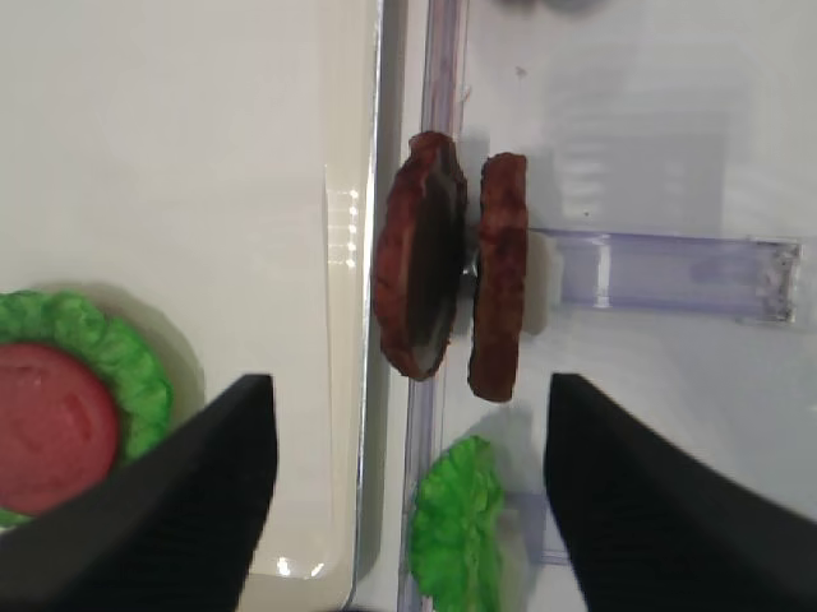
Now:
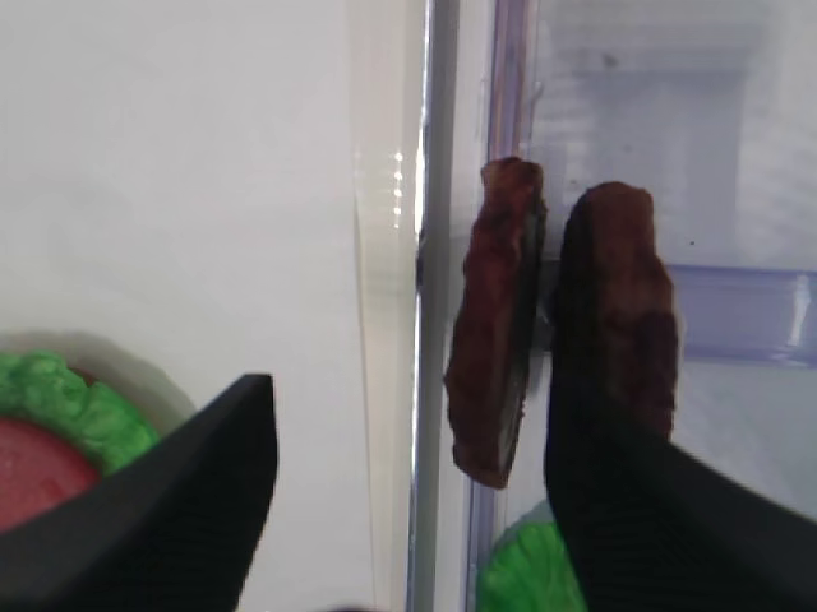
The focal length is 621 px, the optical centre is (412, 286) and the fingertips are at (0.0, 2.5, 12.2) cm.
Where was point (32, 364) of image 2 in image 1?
[61, 301]
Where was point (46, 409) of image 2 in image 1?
[70, 339]
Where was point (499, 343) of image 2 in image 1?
[406, 247]
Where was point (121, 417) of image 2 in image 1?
[131, 344]
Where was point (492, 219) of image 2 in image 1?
[408, 168]
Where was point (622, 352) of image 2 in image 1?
[489, 254]
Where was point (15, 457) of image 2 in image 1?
[43, 376]
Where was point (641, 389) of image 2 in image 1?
[499, 279]
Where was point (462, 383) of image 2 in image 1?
[381, 278]
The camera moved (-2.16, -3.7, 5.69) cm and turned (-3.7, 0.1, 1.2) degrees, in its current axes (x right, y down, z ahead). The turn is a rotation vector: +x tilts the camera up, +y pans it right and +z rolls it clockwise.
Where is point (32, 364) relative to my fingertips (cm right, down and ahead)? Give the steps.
Same point in image 1: (61, 301)
Lens distortion: small
With the camera's turn undone = (61, 301) rotated by (3.7, -0.1, -1.2) degrees = (59, 268)
Parallax in y = 268 - 364 = -96 px
Pixels from centre = 268 - 286 = -18 px
Depth = (focal length × move down - pixels from centre × move ahead) / parallax = (621 × (-3.7) - (-18) × 5.69) / (-96) = (-2297.7 - (-102.42)) / (-96) = -2195.28 / (-96) = 22.9 cm
Right of the camera ≈ -13.8 cm
Down from the camera ≈ 2.8 cm
Offset = (right, down, depth) - fingertips = (-13.8, 2.8, 22.9) - (0.0, 2.5, 12.2) = (-13.8, 0.3, 10.7) cm
Between the fingers? no
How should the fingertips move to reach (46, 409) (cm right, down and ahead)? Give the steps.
Same point in image 1: (70, 339)
Lens distortion: small
With the camera's turn undone = (70, 339) rotated by (3.7, -0.1, -1.2) degrees = (71, 306)
Parallax in y = 306 - 409 = -103 px
Pixels from centre = 306 - 286 = 20 px
Depth = (focal length × move down - pixels from centre × move ahead) / parallax = (621 × (-3.7) - 20 × 5.69) / (-103) = (-2297.7 - 113.8) / (-103) = -2411.5 / (-103) = 23.4 cm
Right of the camera ≈ -13.6 cm
Down from the camera ≈ 4.6 cm
Offset = (right, down, depth) - fingertips = (-13.6, 4.6, 23.4) - (0.0, 2.5, 12.2) = (-13.6, 2.1, 11.2) cm
Between the fingers? no
